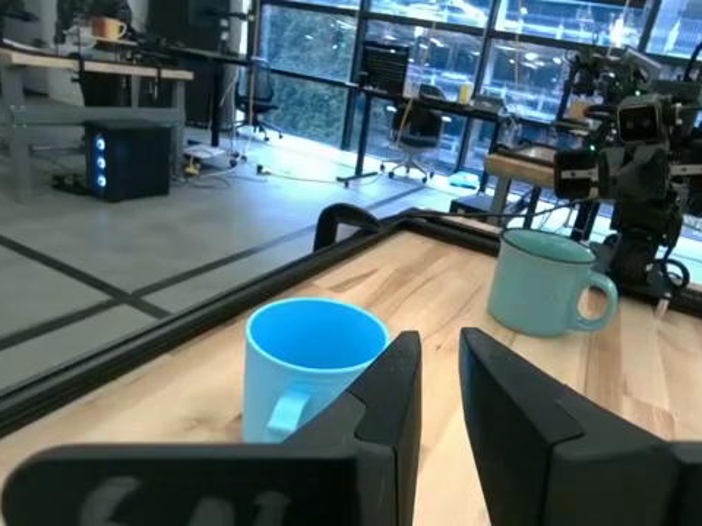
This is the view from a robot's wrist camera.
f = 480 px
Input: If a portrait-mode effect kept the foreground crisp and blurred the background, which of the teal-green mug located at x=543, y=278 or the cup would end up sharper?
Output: the teal-green mug
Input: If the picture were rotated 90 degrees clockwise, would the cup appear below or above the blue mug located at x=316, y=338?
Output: above
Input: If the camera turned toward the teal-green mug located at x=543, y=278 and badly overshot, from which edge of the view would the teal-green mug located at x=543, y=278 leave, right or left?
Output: left
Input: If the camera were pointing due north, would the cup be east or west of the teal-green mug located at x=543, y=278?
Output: west
